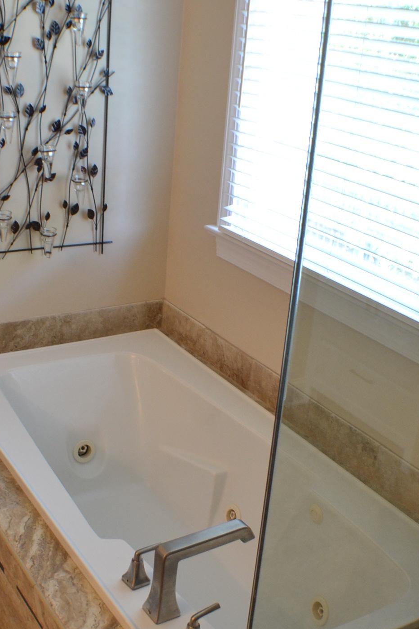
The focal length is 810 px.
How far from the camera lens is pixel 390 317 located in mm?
1195

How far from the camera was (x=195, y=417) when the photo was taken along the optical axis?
2.90 meters

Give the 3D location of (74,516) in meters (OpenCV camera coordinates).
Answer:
(-0.36, 0.54, 2.15)

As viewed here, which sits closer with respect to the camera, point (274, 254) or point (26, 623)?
point (26, 623)

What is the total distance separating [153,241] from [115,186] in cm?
29

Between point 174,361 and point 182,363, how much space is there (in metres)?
0.03

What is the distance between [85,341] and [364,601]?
2.03 metres

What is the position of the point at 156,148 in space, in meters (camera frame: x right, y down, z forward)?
(-0.21, -0.65, 3.24)

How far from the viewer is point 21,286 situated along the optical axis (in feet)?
10.1

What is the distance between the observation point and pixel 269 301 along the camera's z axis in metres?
2.82

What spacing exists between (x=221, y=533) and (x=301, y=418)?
49 cm

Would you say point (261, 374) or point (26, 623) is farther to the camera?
point (261, 374)

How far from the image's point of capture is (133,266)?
3.33m

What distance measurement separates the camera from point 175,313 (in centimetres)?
337

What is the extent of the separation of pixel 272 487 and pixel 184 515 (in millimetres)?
1508

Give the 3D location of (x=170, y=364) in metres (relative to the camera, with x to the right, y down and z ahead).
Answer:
(-0.15, 0.19, 3.10)

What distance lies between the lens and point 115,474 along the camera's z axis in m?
3.01

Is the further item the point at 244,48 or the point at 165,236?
the point at 165,236

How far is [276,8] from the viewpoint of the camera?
2.62m

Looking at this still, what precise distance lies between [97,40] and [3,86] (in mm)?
389

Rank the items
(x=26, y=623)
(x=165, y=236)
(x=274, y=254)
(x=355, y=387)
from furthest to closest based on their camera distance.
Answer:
(x=165, y=236)
(x=274, y=254)
(x=26, y=623)
(x=355, y=387)

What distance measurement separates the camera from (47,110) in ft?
9.59

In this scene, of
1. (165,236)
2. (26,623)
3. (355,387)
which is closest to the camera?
(355,387)
